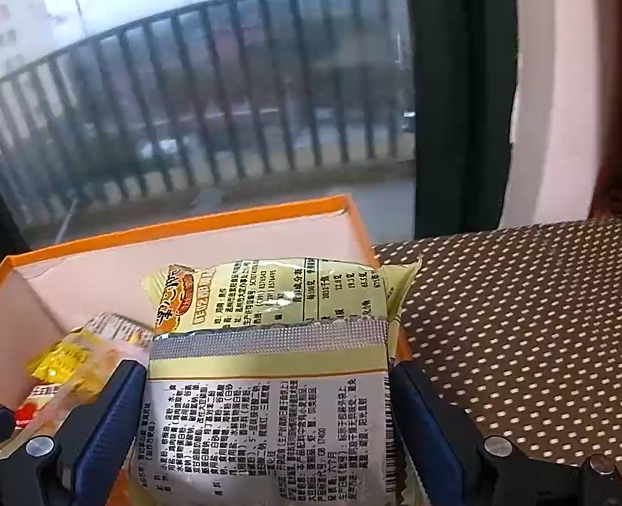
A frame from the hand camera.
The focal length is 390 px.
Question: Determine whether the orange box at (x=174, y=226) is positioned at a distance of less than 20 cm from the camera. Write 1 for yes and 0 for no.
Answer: 0

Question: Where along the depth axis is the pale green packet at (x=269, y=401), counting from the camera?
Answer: roughly 9.6 cm

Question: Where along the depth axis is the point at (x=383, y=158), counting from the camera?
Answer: roughly 57.3 cm

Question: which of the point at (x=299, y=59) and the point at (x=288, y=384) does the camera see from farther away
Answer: the point at (x=299, y=59)

